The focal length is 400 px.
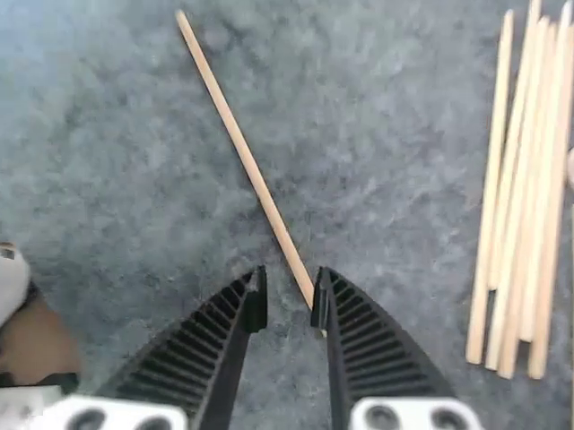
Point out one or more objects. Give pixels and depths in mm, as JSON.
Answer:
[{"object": "lone chopstick", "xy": [247, 160], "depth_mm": 203}]

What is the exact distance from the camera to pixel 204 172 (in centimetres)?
20.5

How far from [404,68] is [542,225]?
108 mm

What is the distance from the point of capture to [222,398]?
0.09 metres

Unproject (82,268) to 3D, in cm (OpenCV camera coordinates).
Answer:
(-10.0, 2.5, 19.0)

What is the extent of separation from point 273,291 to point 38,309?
0.11 metres

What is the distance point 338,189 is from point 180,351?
126 mm

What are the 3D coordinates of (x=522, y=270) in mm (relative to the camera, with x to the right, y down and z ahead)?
(103, 25, 185)

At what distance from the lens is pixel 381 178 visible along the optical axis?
0.20 meters

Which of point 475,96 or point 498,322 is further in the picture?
point 475,96

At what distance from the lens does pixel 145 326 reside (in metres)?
0.18

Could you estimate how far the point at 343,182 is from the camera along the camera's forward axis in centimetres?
20.3

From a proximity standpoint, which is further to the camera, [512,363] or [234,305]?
[512,363]

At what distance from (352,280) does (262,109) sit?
0.10 metres

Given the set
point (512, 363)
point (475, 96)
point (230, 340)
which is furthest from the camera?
point (475, 96)

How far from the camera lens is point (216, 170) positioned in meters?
0.20

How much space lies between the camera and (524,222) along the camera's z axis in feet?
0.64

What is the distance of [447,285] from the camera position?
18.6 cm
